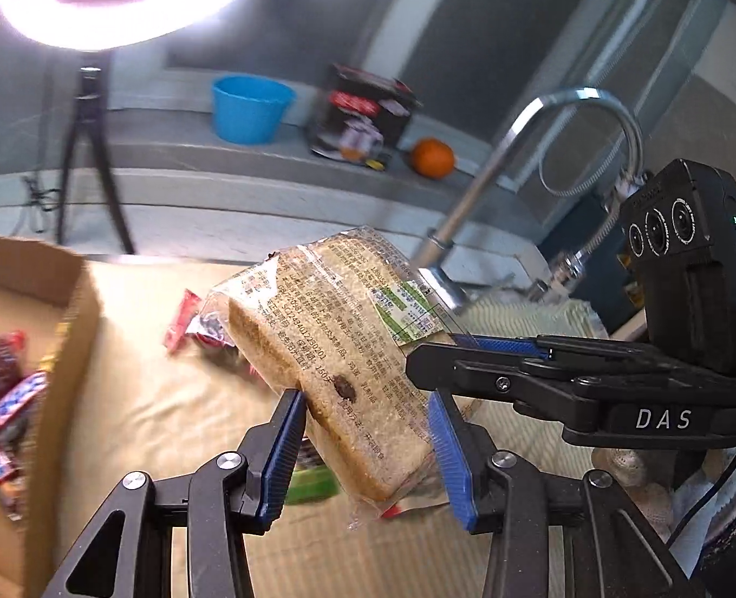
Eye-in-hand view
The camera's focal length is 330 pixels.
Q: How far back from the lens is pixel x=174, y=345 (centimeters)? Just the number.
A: 23.3
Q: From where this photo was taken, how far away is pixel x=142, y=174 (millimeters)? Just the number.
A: 321
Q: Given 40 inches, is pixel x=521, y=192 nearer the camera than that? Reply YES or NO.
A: YES.
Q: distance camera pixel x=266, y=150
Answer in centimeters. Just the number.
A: 37.6
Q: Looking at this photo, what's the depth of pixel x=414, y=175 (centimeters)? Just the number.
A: 48.7
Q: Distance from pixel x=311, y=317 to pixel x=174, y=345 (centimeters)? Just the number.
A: 17.3
